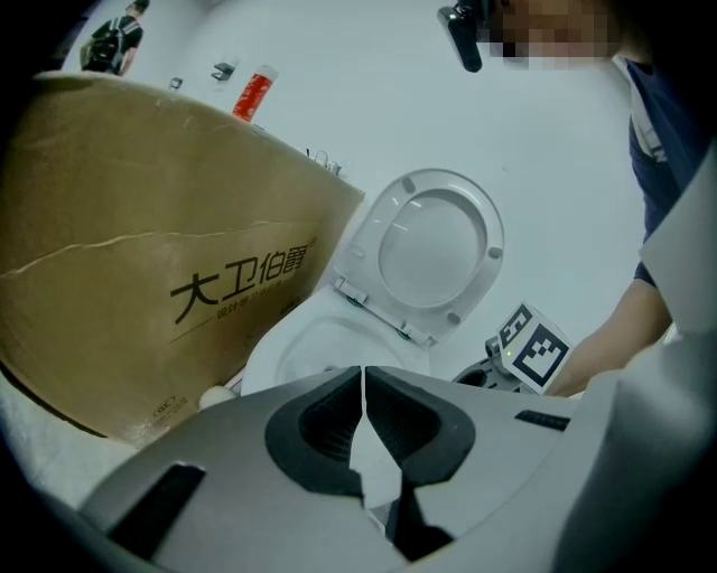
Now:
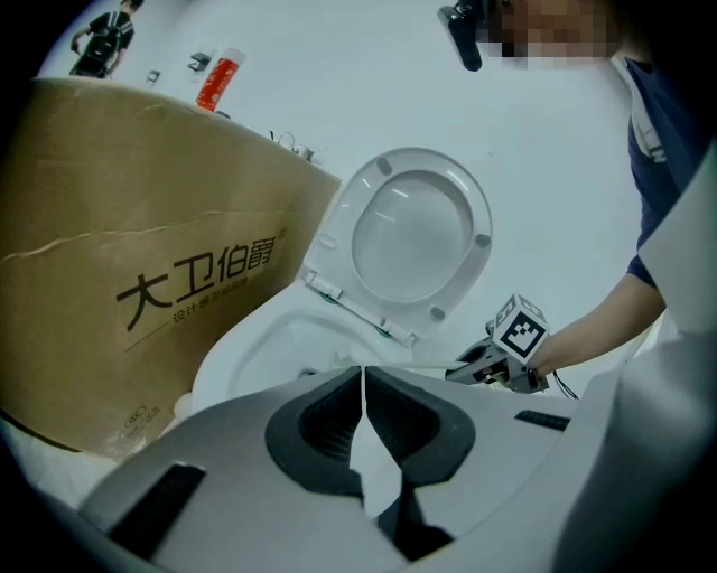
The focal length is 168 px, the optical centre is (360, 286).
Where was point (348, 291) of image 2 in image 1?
[373, 296]
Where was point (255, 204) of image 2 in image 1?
[296, 216]
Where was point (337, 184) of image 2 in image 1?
[361, 196]
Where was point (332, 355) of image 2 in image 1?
[356, 355]
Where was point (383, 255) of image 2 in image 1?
[406, 265]
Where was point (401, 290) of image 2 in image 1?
[421, 296]
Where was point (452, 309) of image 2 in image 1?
[466, 315]
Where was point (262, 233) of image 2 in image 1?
[298, 241]
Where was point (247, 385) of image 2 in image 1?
[283, 377]
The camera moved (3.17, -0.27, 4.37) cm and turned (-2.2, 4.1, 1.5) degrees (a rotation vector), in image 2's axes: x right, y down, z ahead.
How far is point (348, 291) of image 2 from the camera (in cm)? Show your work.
In image 1: (373, 296)
Lens distortion: small
Corrected for the turn = (373, 296) rotated by (2.2, -4.1, -1.5) degrees = (361, 289)
Disparity in x = 361 − 348 = 13 px
Pixels from centre = 361 − 360 = 1 px
Depth = (focal length × move right − pixels from centre × move ahead) ÷ disparity = (168 × 3.17 − 1 × 4.37) ÷ 13 = (532.56 − 4.37) ÷ 13 = 528.19 ÷ 13 = 40.6 cm
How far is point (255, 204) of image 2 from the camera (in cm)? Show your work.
In image 1: (296, 216)
Lens distortion: too large to triangulate
Depth ≈ 25.7 cm
